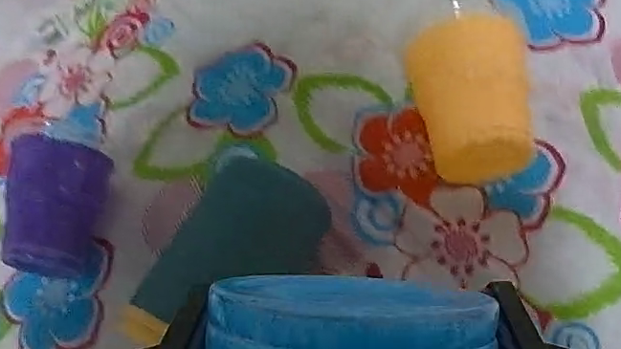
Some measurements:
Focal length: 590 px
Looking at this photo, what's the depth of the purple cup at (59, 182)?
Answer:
Somewhere near 30.5 cm.
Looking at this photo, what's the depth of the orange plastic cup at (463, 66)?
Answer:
Somewhere near 29.3 cm.
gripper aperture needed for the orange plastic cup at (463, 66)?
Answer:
Around 5.9 cm, I'd say.
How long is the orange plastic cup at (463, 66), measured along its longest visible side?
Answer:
About 8.9 cm.
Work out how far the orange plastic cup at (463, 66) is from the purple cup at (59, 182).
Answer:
Estimated: 23.0 cm.
